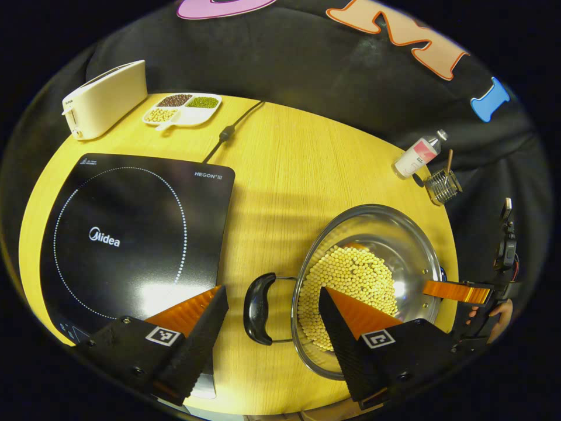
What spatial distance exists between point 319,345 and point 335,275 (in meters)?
0.11

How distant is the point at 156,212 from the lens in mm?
164

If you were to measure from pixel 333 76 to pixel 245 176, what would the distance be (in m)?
0.34

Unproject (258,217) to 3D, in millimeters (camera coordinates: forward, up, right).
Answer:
(256, -10, -30)

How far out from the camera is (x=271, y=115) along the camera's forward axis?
374 mm

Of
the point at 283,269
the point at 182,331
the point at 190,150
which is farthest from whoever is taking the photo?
the point at 190,150

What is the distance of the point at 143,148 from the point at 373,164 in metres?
0.48

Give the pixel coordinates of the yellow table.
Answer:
(280, 176)

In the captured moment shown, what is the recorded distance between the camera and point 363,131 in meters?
0.46

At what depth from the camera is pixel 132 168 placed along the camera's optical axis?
17.5 centimetres

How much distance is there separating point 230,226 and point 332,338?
0.626 ft

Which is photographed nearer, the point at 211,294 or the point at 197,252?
the point at 211,294

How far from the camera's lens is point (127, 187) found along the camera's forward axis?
6.40 inches

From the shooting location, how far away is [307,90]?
35.7 centimetres

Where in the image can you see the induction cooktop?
(134, 234)

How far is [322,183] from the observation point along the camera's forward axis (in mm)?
316

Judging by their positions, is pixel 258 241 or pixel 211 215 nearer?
pixel 211 215

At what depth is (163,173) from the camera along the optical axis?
0.609 feet

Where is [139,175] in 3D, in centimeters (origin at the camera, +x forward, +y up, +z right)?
(17.5, 5.0, -17.0)
